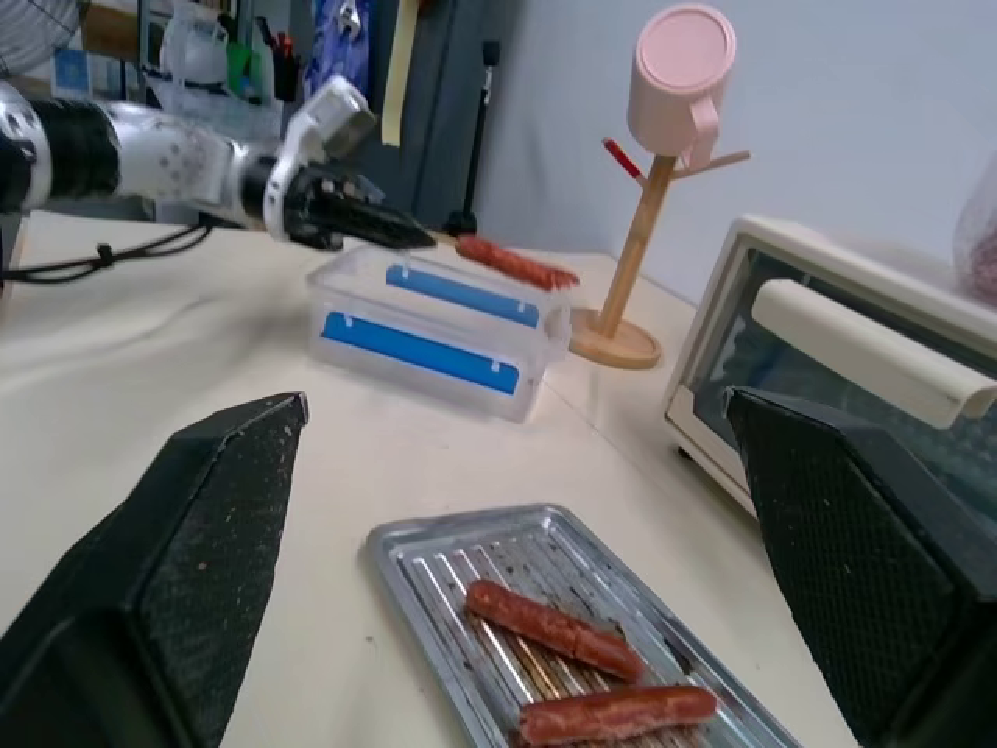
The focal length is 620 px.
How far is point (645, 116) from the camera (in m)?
0.537
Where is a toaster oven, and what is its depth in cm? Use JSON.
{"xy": [841, 349], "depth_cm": 31.6}
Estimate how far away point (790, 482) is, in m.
0.082
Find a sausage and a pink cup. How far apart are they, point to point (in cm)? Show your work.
Sausage: pixel (514, 262), depth ≈ 45.0 cm
Pink cup: pixel (681, 61), depth ≈ 48.5 cm
Offset in the image plane ≈ 21.4 cm
Depth offset = 48.5 - 45.0 = 3.5 cm
Straight-line distance = √(offset in the image plane² + depth offset²) = √(21.4² + 3.5²) = 21.7 cm
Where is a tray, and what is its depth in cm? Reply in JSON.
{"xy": [419, 580], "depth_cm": 30.2}
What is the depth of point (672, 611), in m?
0.322
